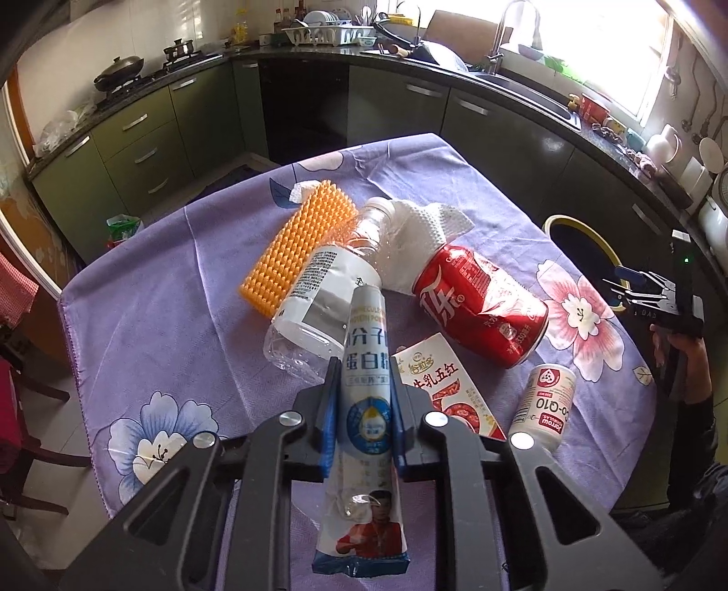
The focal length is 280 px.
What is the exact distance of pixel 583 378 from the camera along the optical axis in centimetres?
22.3

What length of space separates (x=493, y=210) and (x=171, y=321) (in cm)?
42.8

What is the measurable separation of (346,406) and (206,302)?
8.64 inches

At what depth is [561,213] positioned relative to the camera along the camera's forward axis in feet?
2.278

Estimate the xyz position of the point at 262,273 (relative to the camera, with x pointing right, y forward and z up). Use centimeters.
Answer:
(-8.4, 22.6, 2.1)

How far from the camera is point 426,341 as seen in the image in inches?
8.06

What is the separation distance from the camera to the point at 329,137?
112.7cm

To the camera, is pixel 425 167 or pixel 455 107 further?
pixel 455 107

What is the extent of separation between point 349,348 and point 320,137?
132.7 centimetres

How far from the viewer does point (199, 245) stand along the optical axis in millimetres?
288

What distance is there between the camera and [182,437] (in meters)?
0.176

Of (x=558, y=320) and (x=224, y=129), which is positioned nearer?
(x=558, y=320)

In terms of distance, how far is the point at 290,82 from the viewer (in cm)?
99.3

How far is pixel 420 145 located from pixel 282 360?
0.397 meters

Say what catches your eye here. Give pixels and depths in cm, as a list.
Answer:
- dented red soda can (482, 305): 20.2 cm
- white-and-red milk carton (446, 387): 18.6 cm
- small white supplement bottle (544, 407): 16.9 cm
- long white-and-blue printed plastic sachet (366, 409): 8.8 cm
- white label (319, 300): 18.9 cm
- purple floral cloth (137, 291): 24.8 cm

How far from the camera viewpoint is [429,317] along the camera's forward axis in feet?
0.843

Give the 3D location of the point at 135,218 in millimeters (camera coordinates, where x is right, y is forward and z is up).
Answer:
(-1162, 1048, 410)

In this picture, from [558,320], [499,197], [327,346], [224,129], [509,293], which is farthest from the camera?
[224,129]
